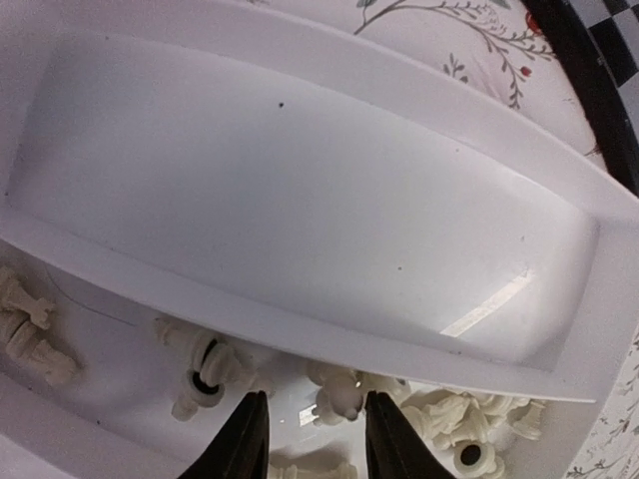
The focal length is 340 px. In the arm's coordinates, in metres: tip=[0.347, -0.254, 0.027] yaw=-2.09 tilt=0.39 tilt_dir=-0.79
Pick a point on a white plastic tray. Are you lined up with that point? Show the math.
White plastic tray: pixel (261, 175)
Spot straight below the gripper: (311, 378)
Error right in the image ≈ -0.016 m
Error up in the image ≈ 0.070 m
Image right, in the arm's axes = (cos(yaw), sin(yaw)) = (cos(-2.09), sin(-2.09)) = (-0.496, -0.868)
Image up, in the arm's axes = (-sin(yaw), cos(yaw)) = (0.868, -0.496)
Move = error right × image right + error up × image up = -0.016 × (-0.496, -0.868) + 0.070 × (0.868, -0.496) = (0.069, -0.021) m
Target = tip + move = (0.347, -0.254) + (0.069, -0.021) = (0.416, -0.275) m
Length of the move = √(0.069² + (-0.021)²) = 0.072 m
Lined up (within 0.02 m)? 0.072 ≥ 0.02, so no
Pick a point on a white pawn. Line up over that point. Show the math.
White pawn: pixel (473, 429)
Spot straight below the gripper: (311, 378)
Error right in the image ≈ 0.067 m
Error up in the image ≈ -0.031 m
Image right, in the arm's axes = (cos(yaw), sin(yaw)) = (cos(-2.09), sin(-2.09)) = (-0.496, -0.868)
Image up, in the arm's axes = (-sin(yaw), cos(yaw)) = (0.868, -0.496)
Move = error right × image right + error up × image up = 0.067 × (-0.496, -0.868) + (-0.031) × (0.868, -0.496) = (-0.060, -0.043) m
Target = tip + move = (0.347, -0.254) + (-0.060, -0.043) = (0.287, -0.297) m
Length of the move = √((-0.060)² + (-0.043)²) = 0.074 m
Lined up to begin with (within 0.02 m)? 0.074 ≥ 0.02, so no
